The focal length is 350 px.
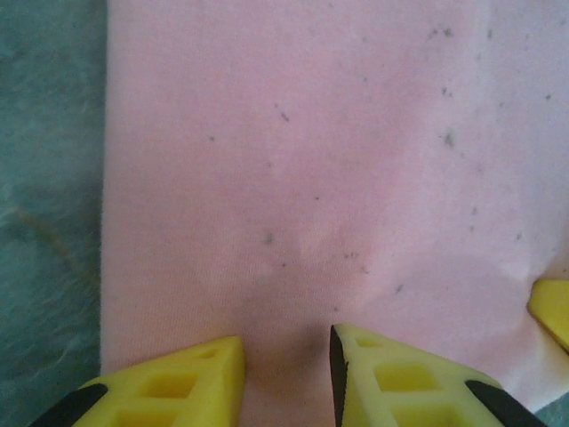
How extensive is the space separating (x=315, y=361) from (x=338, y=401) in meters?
0.016

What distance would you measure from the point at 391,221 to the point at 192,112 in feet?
0.216

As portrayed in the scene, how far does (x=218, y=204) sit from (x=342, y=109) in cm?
4.5

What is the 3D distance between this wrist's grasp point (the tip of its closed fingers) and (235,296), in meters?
0.019

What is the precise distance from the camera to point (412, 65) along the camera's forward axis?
110 millimetres

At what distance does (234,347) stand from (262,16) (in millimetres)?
83

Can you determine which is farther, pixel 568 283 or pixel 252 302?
pixel 568 283

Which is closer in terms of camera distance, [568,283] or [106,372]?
[106,372]

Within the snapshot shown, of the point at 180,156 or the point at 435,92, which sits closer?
the point at 180,156

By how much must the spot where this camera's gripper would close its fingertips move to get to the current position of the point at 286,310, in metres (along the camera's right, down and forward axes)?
(0.001, -0.009, 0.001)

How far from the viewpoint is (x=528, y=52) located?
132mm

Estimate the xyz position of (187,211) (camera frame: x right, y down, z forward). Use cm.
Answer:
(-2.2, -0.1, 8.5)

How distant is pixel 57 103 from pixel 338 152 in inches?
2.80

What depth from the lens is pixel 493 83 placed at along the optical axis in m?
0.125

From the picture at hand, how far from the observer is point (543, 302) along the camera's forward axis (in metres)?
0.146

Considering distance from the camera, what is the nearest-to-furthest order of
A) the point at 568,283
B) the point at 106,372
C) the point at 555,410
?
the point at 106,372
the point at 568,283
the point at 555,410

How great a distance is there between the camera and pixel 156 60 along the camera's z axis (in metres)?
0.080

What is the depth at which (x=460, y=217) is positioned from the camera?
0.122m

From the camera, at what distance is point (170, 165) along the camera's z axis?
8.2 centimetres

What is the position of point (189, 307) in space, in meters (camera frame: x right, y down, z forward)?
(-0.022, 0.023, 0.086)

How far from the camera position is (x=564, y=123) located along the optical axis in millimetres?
138

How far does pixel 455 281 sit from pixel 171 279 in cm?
9.8

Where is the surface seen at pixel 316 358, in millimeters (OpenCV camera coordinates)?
(11, 41, 100)

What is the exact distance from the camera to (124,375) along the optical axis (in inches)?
2.70

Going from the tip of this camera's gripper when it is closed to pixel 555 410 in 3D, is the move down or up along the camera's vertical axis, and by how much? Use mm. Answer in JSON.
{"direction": "down", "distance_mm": 60}

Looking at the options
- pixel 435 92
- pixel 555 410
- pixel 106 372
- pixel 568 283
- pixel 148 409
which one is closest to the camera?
pixel 148 409

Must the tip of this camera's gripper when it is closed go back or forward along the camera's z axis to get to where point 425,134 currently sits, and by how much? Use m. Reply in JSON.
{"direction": "forward", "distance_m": 0.019}
